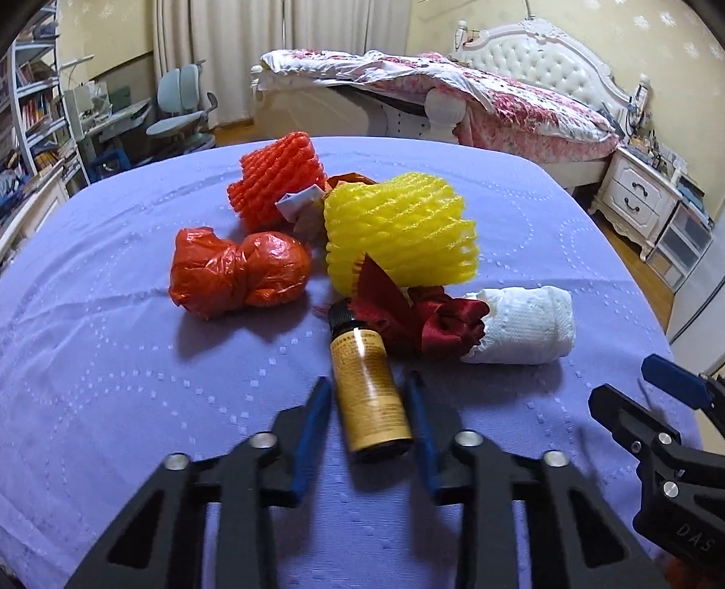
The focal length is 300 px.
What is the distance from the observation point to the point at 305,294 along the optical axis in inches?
6.36

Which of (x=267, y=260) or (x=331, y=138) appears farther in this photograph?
(x=331, y=138)

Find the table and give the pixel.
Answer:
(98, 373)

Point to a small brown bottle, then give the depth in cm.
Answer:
(371,392), 10.3 cm

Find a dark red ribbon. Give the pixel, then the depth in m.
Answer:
(425, 319), 0.108 m

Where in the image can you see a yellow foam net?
[399, 233]

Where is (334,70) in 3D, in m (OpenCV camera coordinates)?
(-0.096, -0.758, 0.783)

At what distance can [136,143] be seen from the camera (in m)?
1.723

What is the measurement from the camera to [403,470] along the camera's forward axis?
0.333ft

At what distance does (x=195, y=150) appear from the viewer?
1.744 m

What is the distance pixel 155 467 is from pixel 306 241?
157 millimetres

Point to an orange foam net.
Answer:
(277, 179)

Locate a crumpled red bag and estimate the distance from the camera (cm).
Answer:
(232, 272), 13.6 cm

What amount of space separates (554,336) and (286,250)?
0.443 ft

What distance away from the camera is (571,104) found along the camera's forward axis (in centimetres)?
113.3

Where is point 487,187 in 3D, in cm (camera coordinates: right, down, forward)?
(12.4, -10.8, 26.4)

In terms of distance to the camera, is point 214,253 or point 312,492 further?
point 214,253

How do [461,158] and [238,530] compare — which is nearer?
[238,530]

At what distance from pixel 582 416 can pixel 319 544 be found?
0.449ft

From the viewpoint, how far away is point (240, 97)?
2.089 metres

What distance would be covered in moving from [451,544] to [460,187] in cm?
27.4

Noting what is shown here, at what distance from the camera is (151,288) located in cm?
16.2

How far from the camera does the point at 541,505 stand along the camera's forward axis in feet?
0.168
